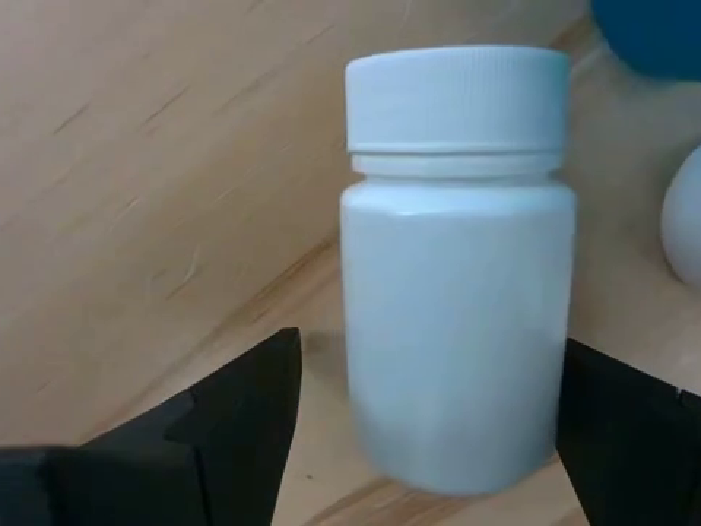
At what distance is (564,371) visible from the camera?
0.288ft

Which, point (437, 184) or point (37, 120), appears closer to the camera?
point (437, 184)

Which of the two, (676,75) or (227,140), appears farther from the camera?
(227,140)

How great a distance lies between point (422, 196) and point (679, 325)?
0.278 feet

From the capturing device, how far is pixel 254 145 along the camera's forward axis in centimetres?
10.2

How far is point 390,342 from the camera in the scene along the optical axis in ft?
0.252

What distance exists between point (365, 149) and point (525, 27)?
0.049m

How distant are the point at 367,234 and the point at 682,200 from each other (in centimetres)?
6.7

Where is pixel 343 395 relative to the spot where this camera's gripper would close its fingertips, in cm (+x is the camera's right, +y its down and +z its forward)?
(-1.8, 1.2, 0.9)

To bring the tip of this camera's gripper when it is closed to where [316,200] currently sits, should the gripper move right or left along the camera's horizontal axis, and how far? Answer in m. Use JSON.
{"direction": "left", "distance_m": 0.024}

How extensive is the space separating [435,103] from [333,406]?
8.0cm

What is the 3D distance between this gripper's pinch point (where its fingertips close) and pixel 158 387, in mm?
64

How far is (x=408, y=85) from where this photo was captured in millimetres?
68

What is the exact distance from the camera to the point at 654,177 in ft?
0.333

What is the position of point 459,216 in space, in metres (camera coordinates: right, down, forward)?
(0.016, -0.007, 0.067)

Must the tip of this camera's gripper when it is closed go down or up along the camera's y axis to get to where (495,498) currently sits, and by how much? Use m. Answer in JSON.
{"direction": "down", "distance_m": 0.043}

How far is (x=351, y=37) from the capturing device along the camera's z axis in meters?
0.096

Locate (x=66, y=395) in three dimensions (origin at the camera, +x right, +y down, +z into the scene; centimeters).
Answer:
(-6.9, 3.2, 11.8)

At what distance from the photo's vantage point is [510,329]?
0.234ft

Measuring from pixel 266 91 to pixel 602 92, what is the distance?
0.071 meters

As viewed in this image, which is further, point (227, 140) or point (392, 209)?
point (227, 140)

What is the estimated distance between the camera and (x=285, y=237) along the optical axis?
0.107m

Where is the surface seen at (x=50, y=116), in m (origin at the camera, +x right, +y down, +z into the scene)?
(-0.062, -0.030, 0.101)

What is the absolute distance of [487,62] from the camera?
65mm

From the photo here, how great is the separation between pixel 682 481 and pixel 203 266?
3.78 inches
